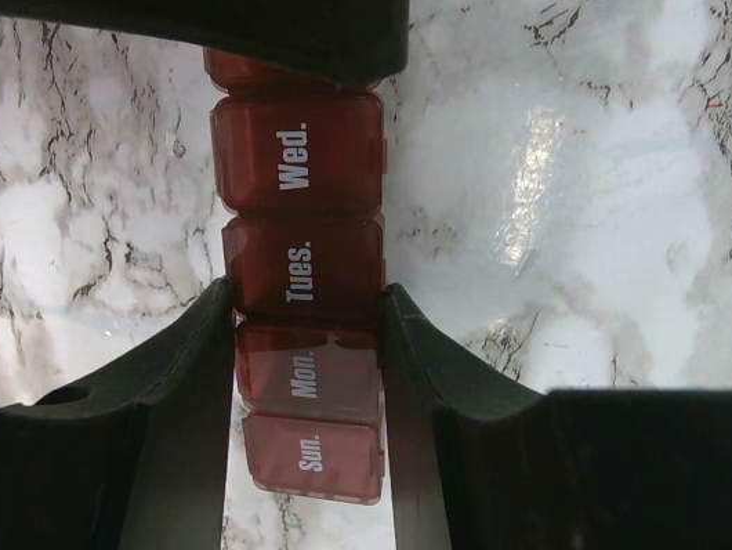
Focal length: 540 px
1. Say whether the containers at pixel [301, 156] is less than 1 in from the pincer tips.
Nope.
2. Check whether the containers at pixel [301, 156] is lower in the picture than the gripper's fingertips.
Nope.
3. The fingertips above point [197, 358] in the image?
Yep.
